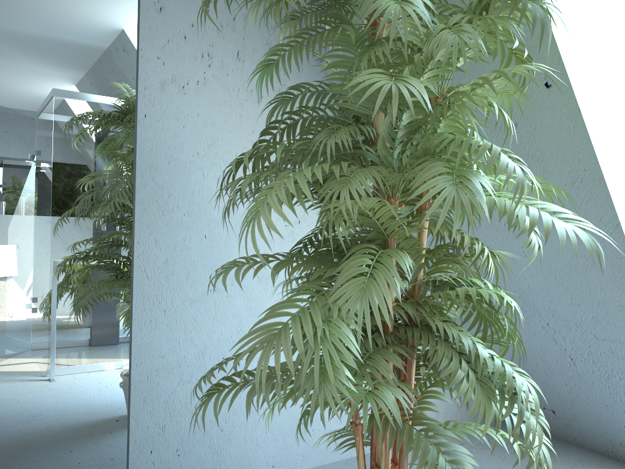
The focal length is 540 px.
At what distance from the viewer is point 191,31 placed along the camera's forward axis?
2.19m

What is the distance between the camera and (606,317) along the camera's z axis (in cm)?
220

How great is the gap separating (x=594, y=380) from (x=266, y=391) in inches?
76.8

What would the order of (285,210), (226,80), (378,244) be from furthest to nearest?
(285,210) > (226,80) > (378,244)

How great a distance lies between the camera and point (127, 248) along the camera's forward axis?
6.83ft

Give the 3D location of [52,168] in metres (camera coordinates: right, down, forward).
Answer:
(-0.93, -0.23, 1.93)

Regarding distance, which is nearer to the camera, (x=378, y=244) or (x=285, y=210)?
(x=378, y=244)

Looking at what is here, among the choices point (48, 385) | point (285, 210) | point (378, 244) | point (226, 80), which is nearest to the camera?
point (378, 244)

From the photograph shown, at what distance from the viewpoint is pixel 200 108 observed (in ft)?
7.27

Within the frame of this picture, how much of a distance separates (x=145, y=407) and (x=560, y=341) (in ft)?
6.06

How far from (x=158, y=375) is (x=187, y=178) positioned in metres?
0.79

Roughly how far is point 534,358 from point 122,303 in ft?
6.51

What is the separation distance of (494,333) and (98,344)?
1411mm

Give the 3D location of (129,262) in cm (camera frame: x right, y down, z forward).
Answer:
(-70, 11, 209)

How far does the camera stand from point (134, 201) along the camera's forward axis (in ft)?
6.84

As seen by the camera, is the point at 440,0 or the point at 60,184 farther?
the point at 60,184

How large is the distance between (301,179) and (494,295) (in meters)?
0.50

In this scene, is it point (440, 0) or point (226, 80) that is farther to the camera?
point (226, 80)

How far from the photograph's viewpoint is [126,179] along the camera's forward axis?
207 centimetres

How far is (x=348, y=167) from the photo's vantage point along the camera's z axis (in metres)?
1.18

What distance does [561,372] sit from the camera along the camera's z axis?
2.63 meters

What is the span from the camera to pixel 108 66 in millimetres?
2032

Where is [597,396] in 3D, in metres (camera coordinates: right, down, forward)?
(1.34, 0.76, 2.54)
